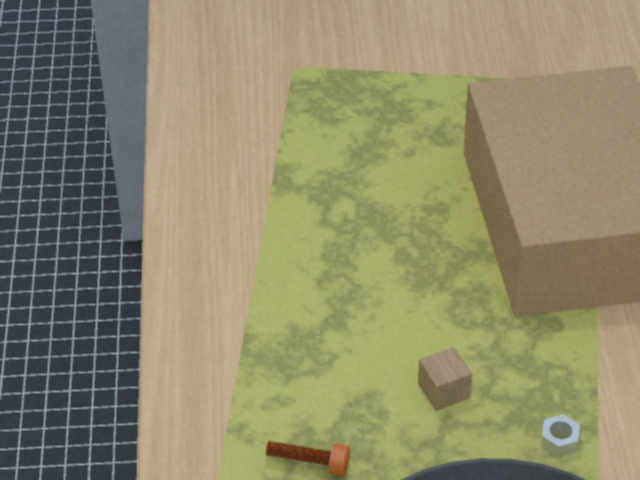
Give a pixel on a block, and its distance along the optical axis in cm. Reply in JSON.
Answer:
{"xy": [444, 378], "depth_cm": 123.2}

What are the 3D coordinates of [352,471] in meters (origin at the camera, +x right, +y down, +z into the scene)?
(0.023, 0.166, 1.210)

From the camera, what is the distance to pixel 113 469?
89.57 inches

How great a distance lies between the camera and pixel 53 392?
237.1cm

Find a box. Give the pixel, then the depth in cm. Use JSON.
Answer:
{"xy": [559, 185], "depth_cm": 130.0}

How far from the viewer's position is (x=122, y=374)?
239.2 cm

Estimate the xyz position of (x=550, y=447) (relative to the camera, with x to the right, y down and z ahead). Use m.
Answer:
(0.166, 0.150, 1.215)

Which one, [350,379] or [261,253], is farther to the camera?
[261,253]

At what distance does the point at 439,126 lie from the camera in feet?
4.824

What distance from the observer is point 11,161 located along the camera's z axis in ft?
8.890

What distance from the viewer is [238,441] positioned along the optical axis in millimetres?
1230

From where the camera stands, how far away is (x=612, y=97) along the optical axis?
4.502 ft

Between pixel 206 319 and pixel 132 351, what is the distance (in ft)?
3.692

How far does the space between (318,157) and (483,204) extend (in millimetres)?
155

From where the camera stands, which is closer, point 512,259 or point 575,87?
point 512,259

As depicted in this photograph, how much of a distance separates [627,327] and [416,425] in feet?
0.632

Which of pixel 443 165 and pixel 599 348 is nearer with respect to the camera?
pixel 599 348

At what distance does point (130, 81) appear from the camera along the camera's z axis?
235.1 centimetres

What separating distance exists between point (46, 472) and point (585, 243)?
1200mm
